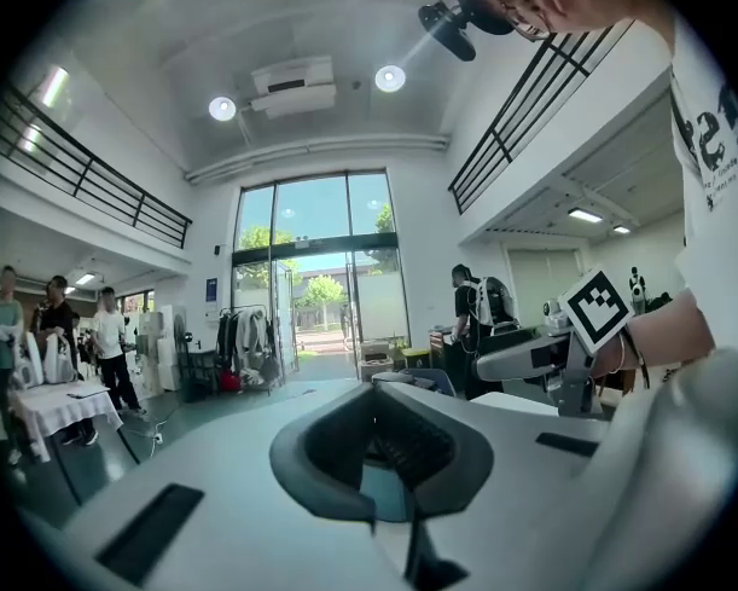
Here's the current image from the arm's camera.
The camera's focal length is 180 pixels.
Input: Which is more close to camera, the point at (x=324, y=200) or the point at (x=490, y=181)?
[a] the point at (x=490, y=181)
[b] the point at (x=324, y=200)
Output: [a] the point at (x=490, y=181)
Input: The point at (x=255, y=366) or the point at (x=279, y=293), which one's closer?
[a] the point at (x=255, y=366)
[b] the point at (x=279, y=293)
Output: [a] the point at (x=255, y=366)
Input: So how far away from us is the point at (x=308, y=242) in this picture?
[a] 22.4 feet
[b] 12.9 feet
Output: [b] 12.9 feet
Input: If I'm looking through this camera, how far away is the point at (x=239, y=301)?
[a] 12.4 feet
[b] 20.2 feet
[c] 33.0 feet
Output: [a] 12.4 feet
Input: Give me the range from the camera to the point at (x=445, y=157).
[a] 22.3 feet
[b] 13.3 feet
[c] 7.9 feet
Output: [b] 13.3 feet
